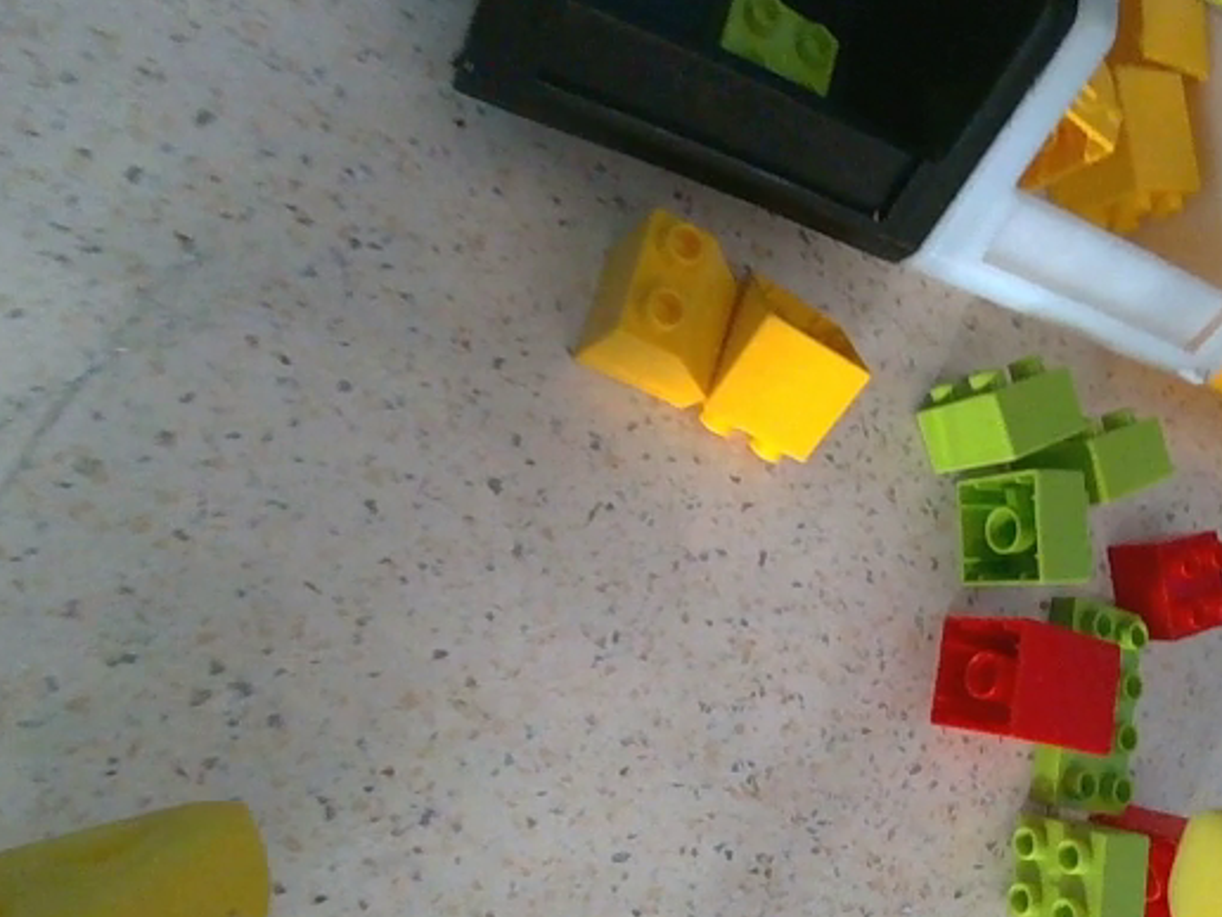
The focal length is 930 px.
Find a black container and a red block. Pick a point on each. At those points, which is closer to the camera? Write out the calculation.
Black container: pixel (590, 41), depth: about 18.8 cm
Red block: pixel (1031, 681), depth: about 24.3 cm
Compare the depths: 18.8 < 24.3
Closer: black container
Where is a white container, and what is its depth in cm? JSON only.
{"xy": [1185, 292], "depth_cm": 26.8}
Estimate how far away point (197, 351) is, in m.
0.186
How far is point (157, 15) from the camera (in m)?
0.188
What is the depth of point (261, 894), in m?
0.094
